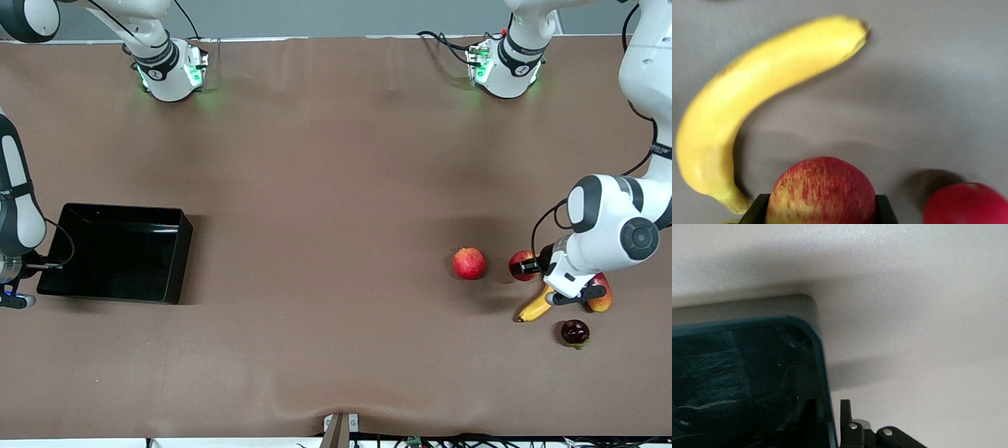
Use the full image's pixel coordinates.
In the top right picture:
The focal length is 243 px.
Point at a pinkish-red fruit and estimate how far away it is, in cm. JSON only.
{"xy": [976, 222], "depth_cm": 17.5}
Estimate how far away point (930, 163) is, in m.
0.227
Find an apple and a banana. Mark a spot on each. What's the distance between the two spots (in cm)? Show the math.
Apple: at (821, 209), depth ≈ 12.6 cm
Banana: at (755, 94), depth ≈ 16.5 cm
Offset in the image plane ≈ 8.0 cm
Depth offset = 16.5 − 12.6 = 3.9 cm
Distance = √(offset in the image plane² + depth offset²) = √(8.0² + 3.9²) = 8.9 cm
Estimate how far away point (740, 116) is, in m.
0.172
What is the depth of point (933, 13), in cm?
19.4
